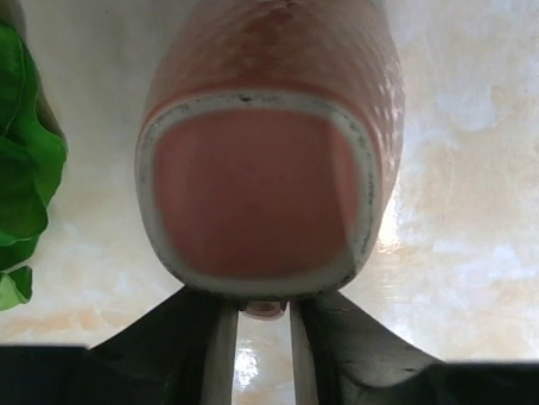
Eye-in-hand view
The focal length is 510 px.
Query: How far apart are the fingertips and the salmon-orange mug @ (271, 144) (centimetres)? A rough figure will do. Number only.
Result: 7
